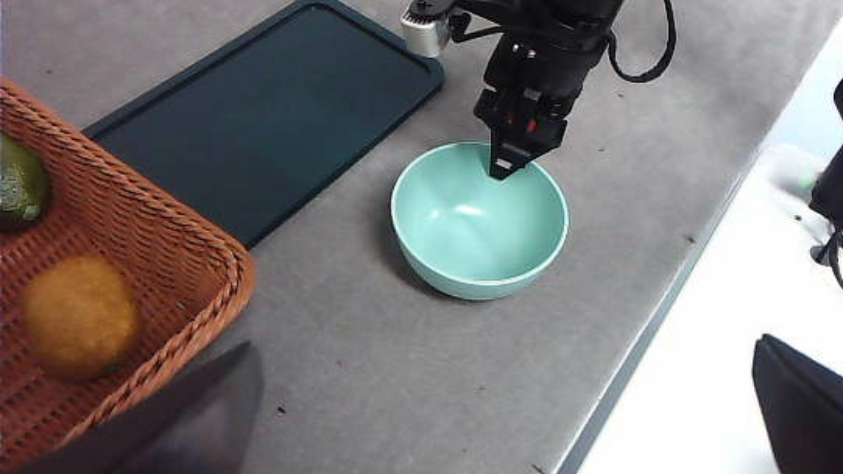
Confirm or deny: the bowl is wider than 10 inches. Yes or no?
no
Nearer to camera: the dark tray, or the green fruit?
green fruit
how far the bowl located at (482, 222) from the green fruit located at (17, 184)
(Unit: inches) Leave out the unit.
11.7
